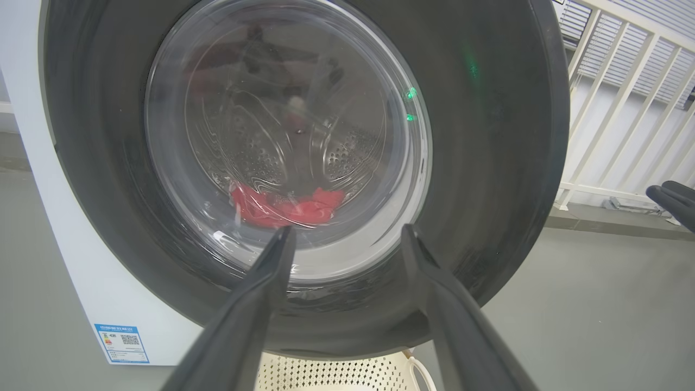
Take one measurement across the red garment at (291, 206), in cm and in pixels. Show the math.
Physical span ≈ 15.1 cm
Edges: (234, 204), (333, 209)
Span in pixels = √((333 - 234)² + (209 - 204)²) = 99 px
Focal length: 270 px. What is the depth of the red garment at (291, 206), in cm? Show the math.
Depth = focal length · physical span / span in pixels = 270 · 15.1 / 99 = 41.2 cm
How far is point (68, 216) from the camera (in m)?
0.320
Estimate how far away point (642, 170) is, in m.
1.511
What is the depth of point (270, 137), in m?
0.374
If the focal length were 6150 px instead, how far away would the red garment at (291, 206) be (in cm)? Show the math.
Depth = focal length · physical span / span in pixels = 6150 · 15.1 / 99 = 938.0 cm
